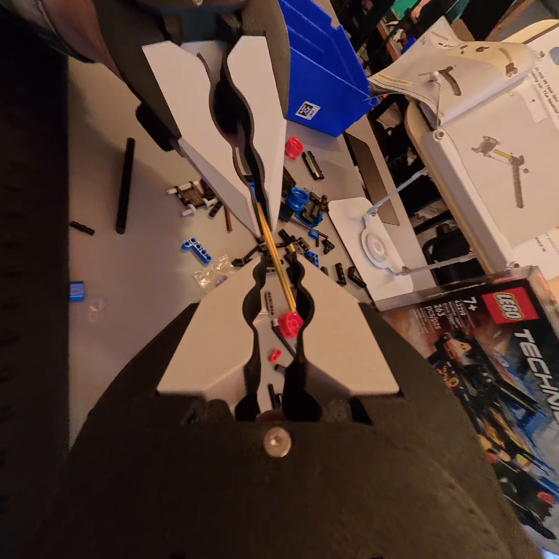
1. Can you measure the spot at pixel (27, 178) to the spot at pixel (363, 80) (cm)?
about 58.4 cm
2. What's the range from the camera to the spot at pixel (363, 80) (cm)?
about 48.6 cm
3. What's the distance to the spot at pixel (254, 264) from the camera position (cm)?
about 11.9 cm
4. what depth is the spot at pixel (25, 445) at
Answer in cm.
about 13.3 cm
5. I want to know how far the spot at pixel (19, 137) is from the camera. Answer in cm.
about 18.1 cm
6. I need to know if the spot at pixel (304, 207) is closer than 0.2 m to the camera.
no
